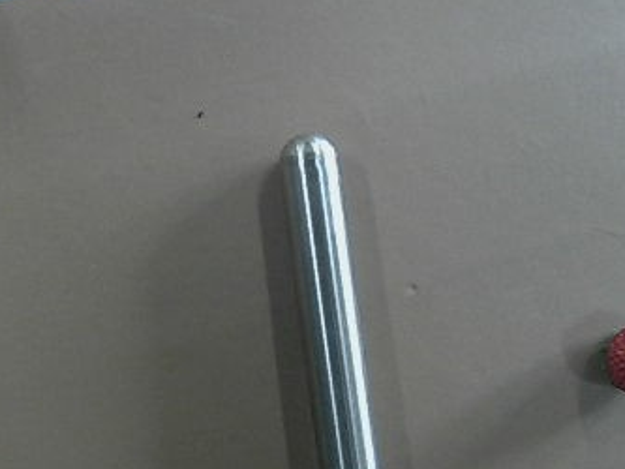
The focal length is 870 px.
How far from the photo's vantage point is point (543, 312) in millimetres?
382

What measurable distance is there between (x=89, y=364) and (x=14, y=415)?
0.036 metres

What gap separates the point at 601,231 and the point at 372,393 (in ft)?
0.402

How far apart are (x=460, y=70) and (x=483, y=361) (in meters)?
0.125

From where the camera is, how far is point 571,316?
38.4 centimetres

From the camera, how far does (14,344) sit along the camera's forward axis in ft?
1.135

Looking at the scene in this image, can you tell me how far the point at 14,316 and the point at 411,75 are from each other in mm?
191

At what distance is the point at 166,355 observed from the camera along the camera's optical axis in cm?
35.6

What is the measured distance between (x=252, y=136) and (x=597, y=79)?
0.499 ft

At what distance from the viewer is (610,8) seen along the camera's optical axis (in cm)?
38.4

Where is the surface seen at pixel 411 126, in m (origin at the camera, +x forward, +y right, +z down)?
(0.371, 0.042, -0.045)

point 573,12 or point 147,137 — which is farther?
point 573,12

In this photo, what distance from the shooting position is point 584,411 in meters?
0.386

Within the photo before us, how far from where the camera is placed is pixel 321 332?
0.348 meters

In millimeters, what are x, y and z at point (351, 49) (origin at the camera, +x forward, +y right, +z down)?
(366, 16, -77)

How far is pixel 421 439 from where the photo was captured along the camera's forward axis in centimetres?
37.5

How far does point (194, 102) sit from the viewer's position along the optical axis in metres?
0.356

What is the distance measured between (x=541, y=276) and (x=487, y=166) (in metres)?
0.054

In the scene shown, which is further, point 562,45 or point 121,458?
point 562,45

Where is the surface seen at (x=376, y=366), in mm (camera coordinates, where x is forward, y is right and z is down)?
(371, 27, 56)
